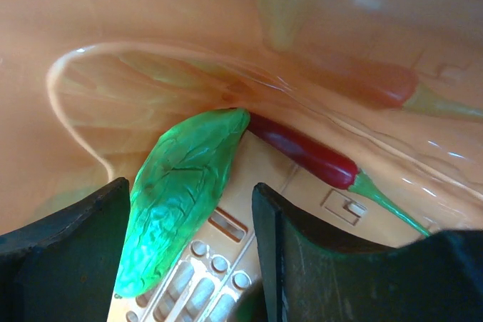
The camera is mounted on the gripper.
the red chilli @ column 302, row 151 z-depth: 5.8 in
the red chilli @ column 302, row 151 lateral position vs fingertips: 2.1 in right
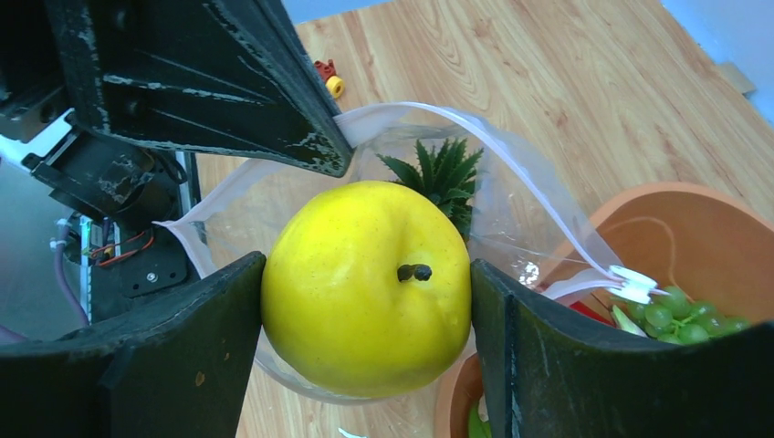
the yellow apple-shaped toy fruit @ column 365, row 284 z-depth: 4.5 in
